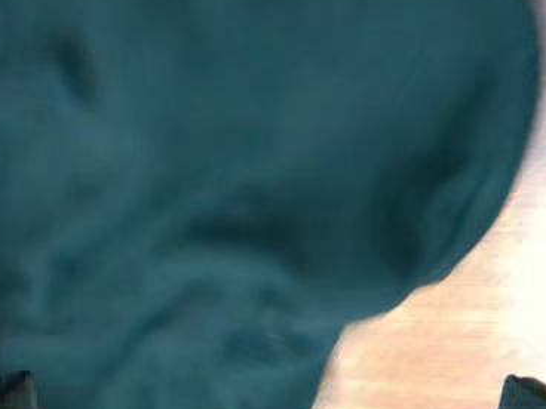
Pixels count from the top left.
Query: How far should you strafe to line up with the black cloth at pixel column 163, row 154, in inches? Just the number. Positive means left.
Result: 2.1
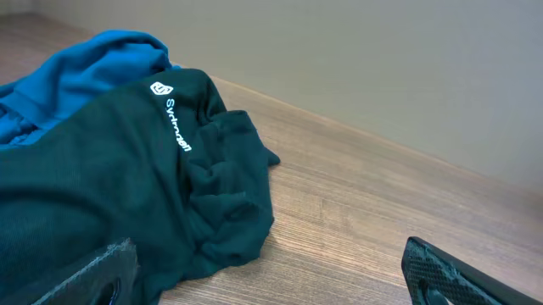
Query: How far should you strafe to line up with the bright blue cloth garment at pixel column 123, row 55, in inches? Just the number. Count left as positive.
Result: 6.8
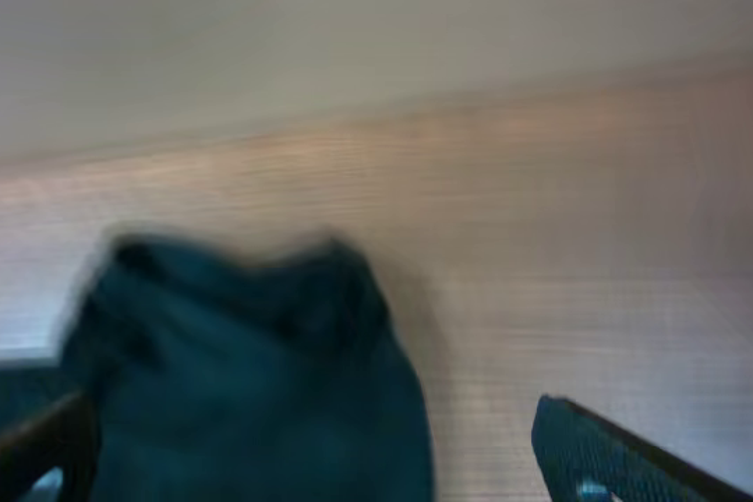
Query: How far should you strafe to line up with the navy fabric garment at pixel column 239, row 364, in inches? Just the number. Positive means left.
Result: 1.6
